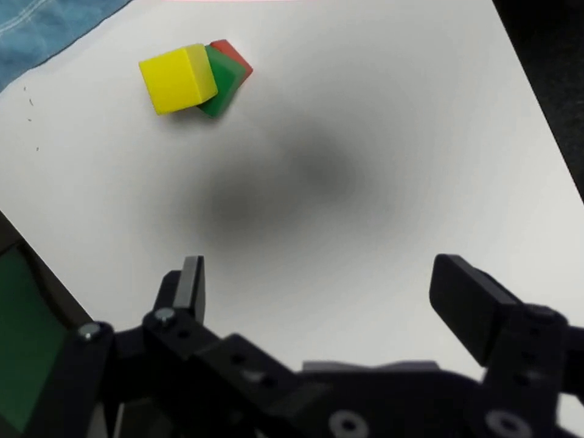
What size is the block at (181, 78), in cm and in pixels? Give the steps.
Actual size ≈ 6.1 cm
Edge pixels: (148, 90), (210, 69)
Apparent size = √((210 - 148)² + (90 - 69)²) = 65 px
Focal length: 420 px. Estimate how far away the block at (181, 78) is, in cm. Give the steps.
Distance from the camera = focal length · actual size / apparent size = 420 · 6.1 / 65 = 39.4 cm
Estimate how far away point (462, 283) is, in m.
0.140
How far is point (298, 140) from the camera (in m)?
0.517
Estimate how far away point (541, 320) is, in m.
0.104
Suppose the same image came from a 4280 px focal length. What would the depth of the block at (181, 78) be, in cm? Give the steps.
Distance from the camera = focal length · actual size / apparent size = 4280 · 6.1 / 65 = 401.7 cm
